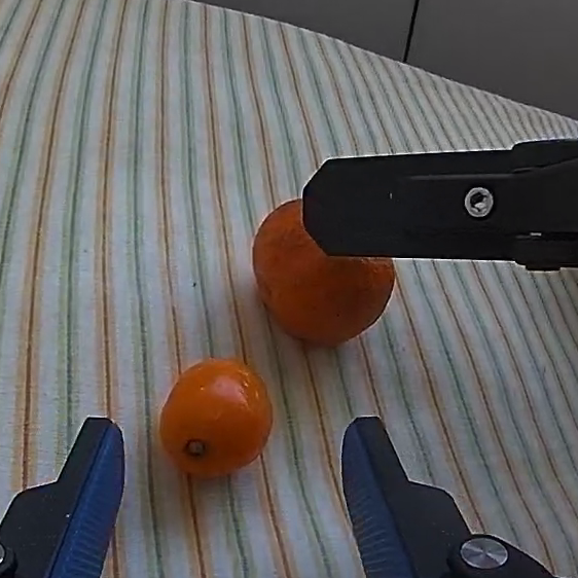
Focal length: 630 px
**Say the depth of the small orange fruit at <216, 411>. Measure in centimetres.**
12.3

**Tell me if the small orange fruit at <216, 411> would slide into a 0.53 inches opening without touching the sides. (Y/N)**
N

